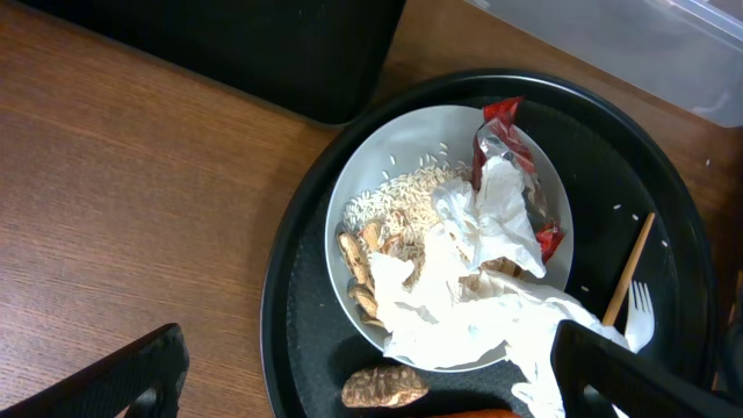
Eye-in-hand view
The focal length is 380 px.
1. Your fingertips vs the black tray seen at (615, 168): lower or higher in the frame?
Lower.
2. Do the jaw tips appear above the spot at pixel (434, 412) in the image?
Yes.
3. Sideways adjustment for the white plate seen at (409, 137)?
2.7 centimeters to the right.
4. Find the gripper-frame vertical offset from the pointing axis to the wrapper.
0.3 centimeters up.
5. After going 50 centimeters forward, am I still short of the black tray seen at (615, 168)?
No.
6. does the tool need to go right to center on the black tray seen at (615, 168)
Yes.
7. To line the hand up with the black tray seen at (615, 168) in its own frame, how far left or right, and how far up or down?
20.7 centimeters to the right and 3.6 centimeters down.
